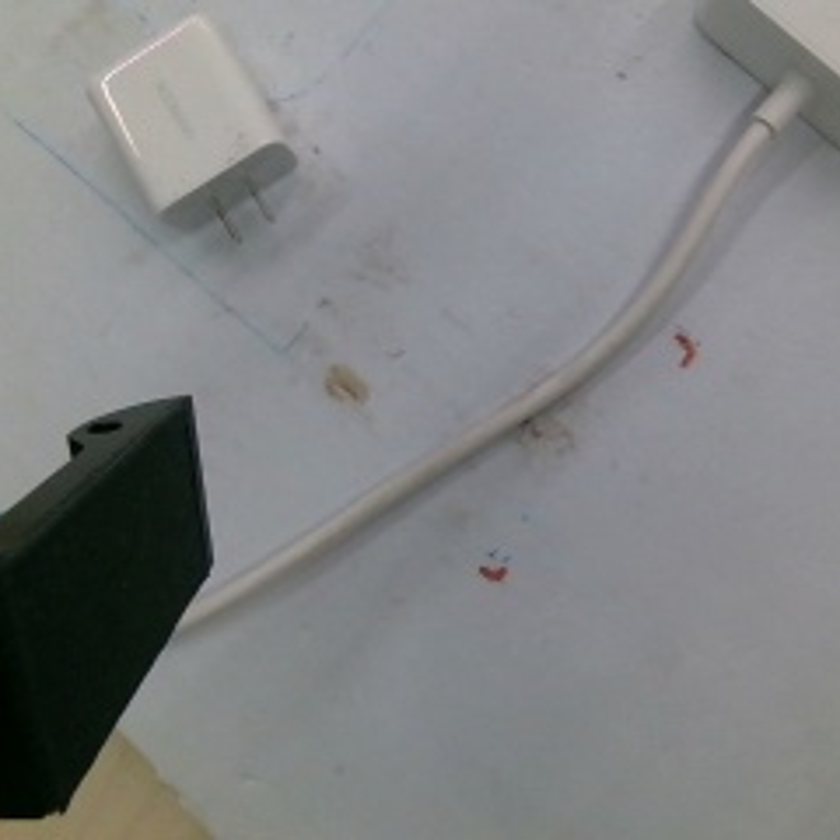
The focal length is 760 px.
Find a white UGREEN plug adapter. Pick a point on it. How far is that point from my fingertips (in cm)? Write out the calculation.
Where the fingertips would meet: at (545, 463), depth: about 11.2 cm
White UGREEN plug adapter: at (180, 103), depth: about 23.4 cm
Forward = object depth - fingertip depth = 23.4 - 11.2 = 12.2 cm
Right of the fingertips: about -10.1 cm
Down from the fingertips: about -10.5 cm
Straight-line distance = sqrt(forward^2 + right^2 + down^2) = sqrt(12.2^2 + (-10.1)^2 + (-10.5)^2) = 19.0 cm
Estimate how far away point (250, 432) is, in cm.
25.5
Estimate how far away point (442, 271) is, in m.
0.252
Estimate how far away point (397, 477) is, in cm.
24.9
